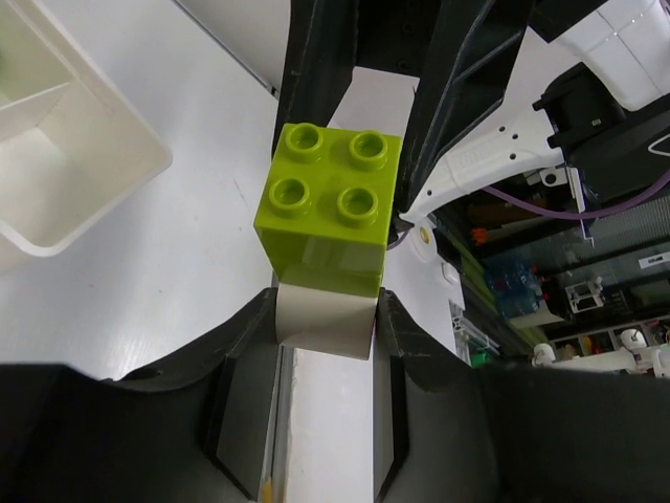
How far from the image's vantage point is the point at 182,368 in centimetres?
7.9

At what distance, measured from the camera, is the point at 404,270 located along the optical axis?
2.736ft

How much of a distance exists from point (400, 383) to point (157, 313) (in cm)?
35.7

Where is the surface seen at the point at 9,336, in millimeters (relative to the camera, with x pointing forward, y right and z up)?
(284, -227, -57)

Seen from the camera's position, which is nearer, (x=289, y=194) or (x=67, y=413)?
(x=67, y=413)

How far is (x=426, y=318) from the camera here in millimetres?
841

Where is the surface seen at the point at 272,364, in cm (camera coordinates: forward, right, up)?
(13.5, -2.0, -3.6)

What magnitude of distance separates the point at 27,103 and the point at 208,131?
24.8 centimetres

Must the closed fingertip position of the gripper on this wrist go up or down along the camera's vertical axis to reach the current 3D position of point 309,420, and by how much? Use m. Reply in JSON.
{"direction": "down", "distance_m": 0.176}

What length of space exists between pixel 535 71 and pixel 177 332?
71.3cm

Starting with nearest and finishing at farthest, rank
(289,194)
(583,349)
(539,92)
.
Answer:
(289,194), (539,92), (583,349)

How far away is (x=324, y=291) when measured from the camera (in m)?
0.13

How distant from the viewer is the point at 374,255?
0.325 ft

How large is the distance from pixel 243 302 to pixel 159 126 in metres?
0.22

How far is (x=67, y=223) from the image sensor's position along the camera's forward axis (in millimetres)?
337

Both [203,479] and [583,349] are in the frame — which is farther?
[583,349]

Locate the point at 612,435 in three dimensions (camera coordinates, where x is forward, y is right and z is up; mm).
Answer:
(31, 21, -14)

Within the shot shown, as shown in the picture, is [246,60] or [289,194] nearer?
[289,194]

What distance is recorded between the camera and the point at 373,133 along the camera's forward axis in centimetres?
10.1

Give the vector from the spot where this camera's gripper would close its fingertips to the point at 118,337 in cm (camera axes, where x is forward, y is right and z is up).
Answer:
(19.3, -17.5, -5.3)

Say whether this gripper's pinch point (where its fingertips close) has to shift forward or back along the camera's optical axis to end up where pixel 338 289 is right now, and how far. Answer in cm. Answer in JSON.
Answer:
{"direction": "back", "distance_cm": 2.5}

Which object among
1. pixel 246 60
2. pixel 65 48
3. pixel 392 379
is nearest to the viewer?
pixel 392 379

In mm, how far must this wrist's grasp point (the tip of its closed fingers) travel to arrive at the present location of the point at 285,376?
351

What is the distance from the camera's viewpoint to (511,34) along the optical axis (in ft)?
0.45

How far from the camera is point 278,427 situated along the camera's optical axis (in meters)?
0.44

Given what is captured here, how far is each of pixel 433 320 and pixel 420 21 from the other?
2.520 ft

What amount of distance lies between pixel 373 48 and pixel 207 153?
1.256ft
